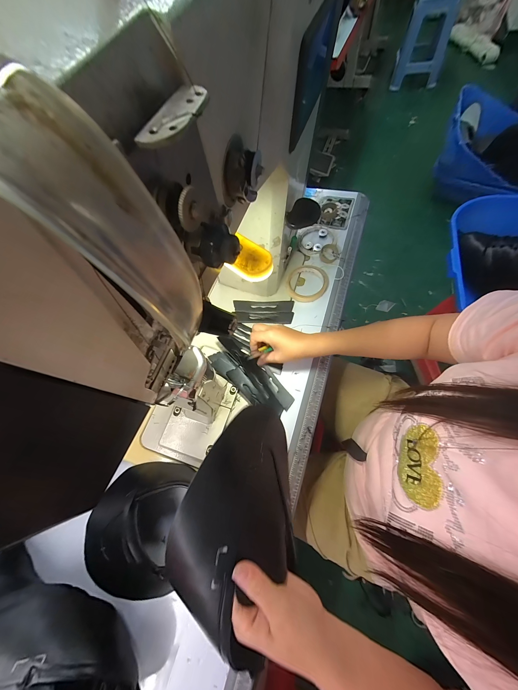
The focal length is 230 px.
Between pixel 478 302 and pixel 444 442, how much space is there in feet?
0.718

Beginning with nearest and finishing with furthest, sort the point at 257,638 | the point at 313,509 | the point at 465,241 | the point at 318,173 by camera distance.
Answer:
the point at 257,638
the point at 313,509
the point at 465,241
the point at 318,173

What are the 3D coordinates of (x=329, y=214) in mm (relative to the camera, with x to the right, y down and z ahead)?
(176, -326, 585)

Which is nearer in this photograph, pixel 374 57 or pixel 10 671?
pixel 10 671

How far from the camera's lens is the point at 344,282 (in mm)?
533

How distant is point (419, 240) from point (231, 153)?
64.40 inches

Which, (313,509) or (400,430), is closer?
(400,430)

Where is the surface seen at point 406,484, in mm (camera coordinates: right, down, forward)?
(160, 151, 253)

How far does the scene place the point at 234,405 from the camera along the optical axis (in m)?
0.440

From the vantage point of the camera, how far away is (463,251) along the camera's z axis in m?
0.664

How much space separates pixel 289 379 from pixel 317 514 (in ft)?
0.874

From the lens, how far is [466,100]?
1.101 metres

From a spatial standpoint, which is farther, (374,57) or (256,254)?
(374,57)

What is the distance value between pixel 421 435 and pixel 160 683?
48.3 cm

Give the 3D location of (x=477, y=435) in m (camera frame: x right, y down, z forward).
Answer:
(0.197, 0.082, 0.210)

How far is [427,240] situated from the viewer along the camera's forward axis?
135.9 centimetres

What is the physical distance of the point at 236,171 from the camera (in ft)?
0.471

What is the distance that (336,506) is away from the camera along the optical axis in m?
0.449

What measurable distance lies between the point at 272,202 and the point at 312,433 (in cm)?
37.9

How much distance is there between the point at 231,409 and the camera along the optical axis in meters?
0.434

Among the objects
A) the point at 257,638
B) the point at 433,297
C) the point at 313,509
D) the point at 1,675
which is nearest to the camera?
the point at 257,638

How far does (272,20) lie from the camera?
0.419 ft

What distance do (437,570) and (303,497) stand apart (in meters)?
0.309
